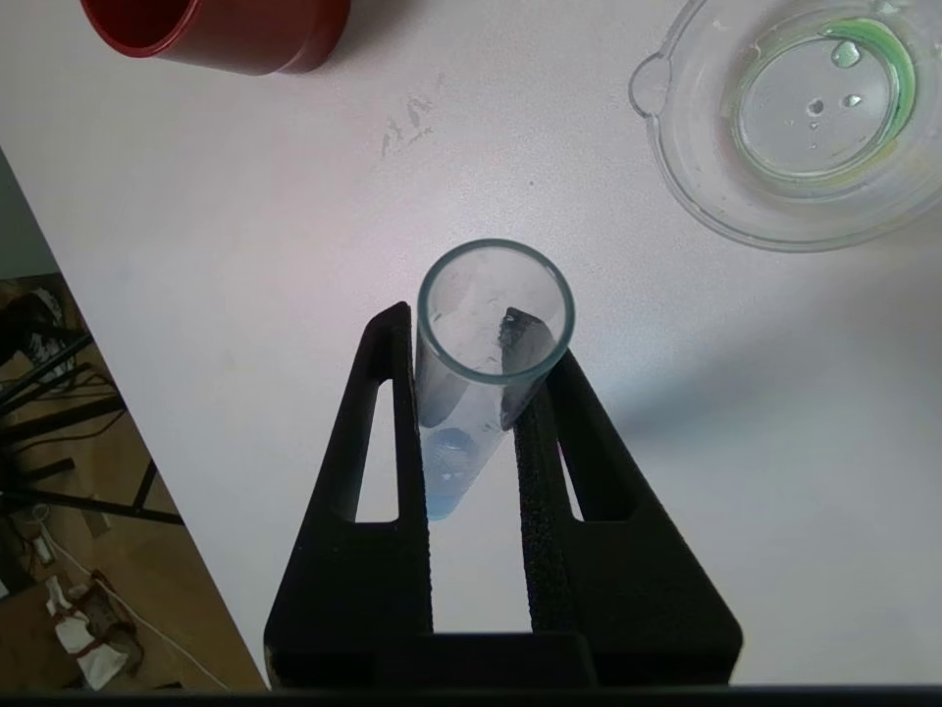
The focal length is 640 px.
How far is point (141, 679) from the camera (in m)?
2.091
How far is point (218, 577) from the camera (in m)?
0.437
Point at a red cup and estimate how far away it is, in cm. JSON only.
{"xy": [218, 34], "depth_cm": 24.2}
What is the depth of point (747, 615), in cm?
25.1
